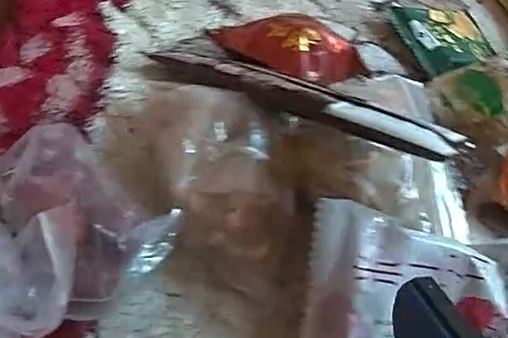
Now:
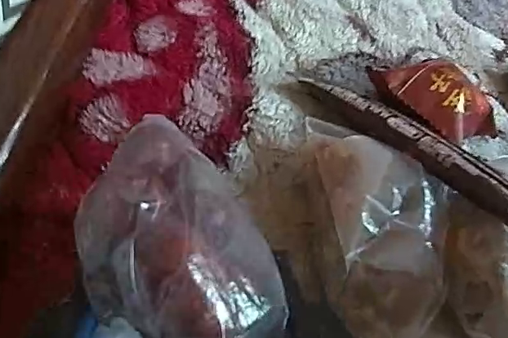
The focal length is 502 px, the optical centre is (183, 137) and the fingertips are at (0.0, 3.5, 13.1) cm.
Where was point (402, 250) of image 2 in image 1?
[234, 172]
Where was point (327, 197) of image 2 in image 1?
[159, 143]
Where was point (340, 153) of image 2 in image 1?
[166, 103]
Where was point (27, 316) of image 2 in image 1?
out of view
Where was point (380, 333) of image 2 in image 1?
[233, 255]
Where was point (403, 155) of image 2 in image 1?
[234, 93]
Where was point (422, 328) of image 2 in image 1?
[280, 244]
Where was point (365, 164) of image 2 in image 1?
[189, 106]
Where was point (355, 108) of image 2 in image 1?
[186, 63]
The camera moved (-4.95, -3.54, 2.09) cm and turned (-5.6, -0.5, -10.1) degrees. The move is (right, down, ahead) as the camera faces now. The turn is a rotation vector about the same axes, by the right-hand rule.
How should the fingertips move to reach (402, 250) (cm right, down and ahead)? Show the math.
In image 1: (234, 172)
Lens distortion: too large to triangulate
Depth by eye ≈ 13.8 cm
Right of the camera ≈ 6.6 cm
Down from the camera ≈ 3.4 cm
Offset = (right, down, depth) - fingertips = (6.6, 3.4, 13.8) - (0.0, 3.5, 13.1) = (6.6, -0.1, 0.7) cm
Would closing now pinch that exact spot? no
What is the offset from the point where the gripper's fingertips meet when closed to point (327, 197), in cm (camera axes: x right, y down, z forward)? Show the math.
In image 1: (159, 143)
Lens distortion: small
Corrected for the turn = (159, 143) rotated by (5.6, 0.5, 10.1) degrees = (167, 90)
Disparity in x = 167 - 327 = -160 px
Pixels from centre = 167 - 183 = -16 px
Depth = (focal length * move right - pixels from centre * move ahead) / disparity = (502 * (-4.95) - (-16) * 2.09) / (-160) = (-2484.9 - (-33.44)) / (-160) = -2451.46 / (-160) = 15.3 cm
Right of the camera = (x - centre x) * depth / focal length = (327 - 183) * 15.3 / 502 = 4.4 cm
Down from the camera = (y - centre y) * depth / focal length = (197 - 137) * 15.3 / 502 = 1.8 cm
Offset = (right, down, depth) - fingertips = (4.4, 1.8, 15.3) - (0.0, 3.5, 13.1) = (4.4, -1.7, 2.2) cm
Would closing now pinch that exact spot? no
